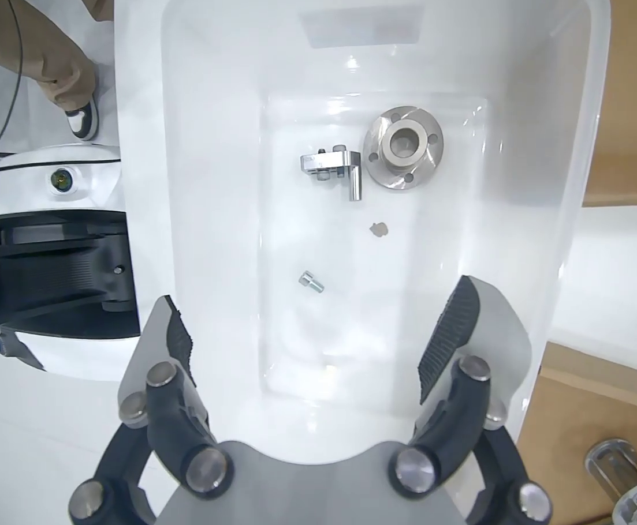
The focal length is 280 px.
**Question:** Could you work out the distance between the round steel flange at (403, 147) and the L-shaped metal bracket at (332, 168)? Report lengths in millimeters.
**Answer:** 55 mm

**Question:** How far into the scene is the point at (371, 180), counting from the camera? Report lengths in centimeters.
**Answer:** 21.8 cm

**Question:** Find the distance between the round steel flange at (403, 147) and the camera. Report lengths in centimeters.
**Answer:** 20.0 cm

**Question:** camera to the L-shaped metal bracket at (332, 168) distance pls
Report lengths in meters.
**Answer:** 0.216 m

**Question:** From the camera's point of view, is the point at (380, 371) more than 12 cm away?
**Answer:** yep

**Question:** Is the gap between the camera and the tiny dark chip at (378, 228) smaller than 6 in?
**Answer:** nope

